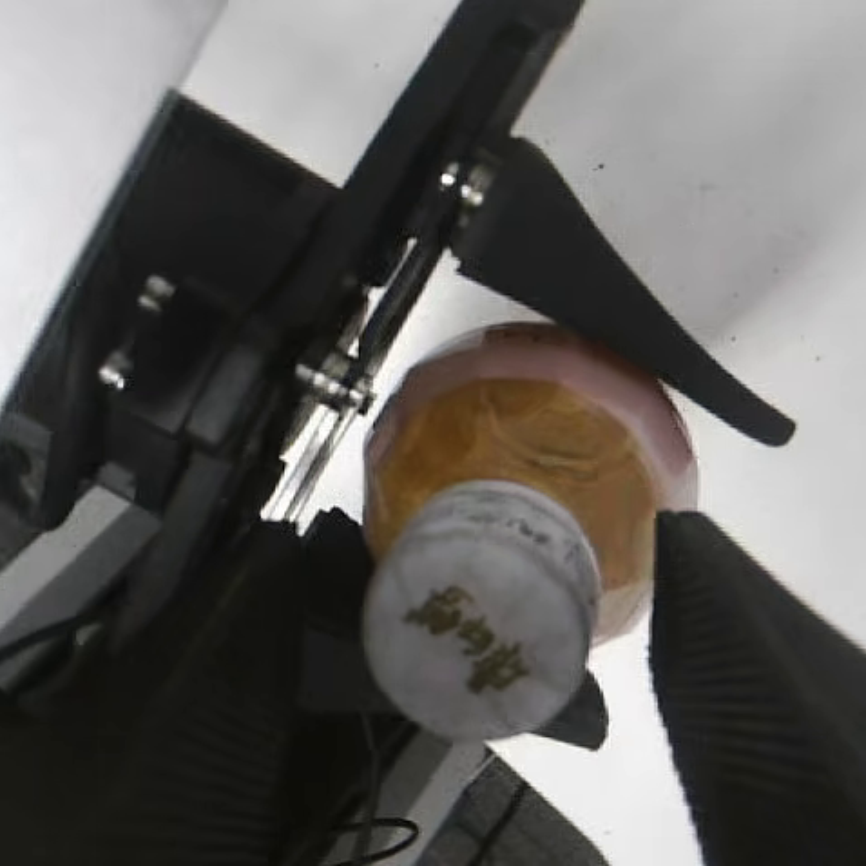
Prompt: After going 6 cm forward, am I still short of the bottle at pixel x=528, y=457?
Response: No.

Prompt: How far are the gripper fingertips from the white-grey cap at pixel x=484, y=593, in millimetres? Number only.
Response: 17

